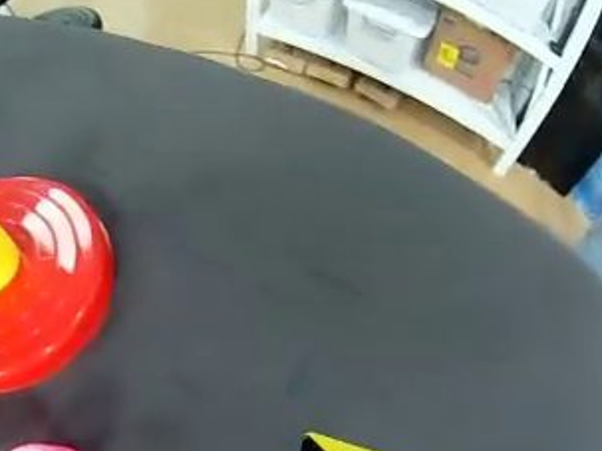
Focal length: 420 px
How far is the spot at pixel (267, 171) from where the picture was taken? [centimetres] Return JSON.

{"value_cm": 34.3}

Is the spot at pixel (420, 291) nearer to the camera than the spot at pixel (48, 16), or the other way round? Return JSON.

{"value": "spot at pixel (420, 291)"}

How much distance separates the camera from the spot at pixel (32, 330)? [centimetres] Return JSON.

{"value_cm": 21.2}

Check whether the distance from the camera to the spot at pixel (420, 416) exceeds 55 cm. Return JSON.

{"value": false}

How far is the spot at pixel (122, 136) from me, looking through this camera? [centimetres] Return JSON.

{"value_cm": 34.3}

What's the depth to the spot at pixel (388, 22)? [centimetres] Return JSON.

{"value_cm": 129.6}

Give me the direct distance from the spot at pixel (32, 330) to the spot at pixel (388, 22). [centimetres] Return JSON.

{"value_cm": 140.6}

Compute the norm of the vector from the spot at pixel (122, 136) to the spot at pixel (48, 16). [centimetres] Return JSON.

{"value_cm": 114.4}

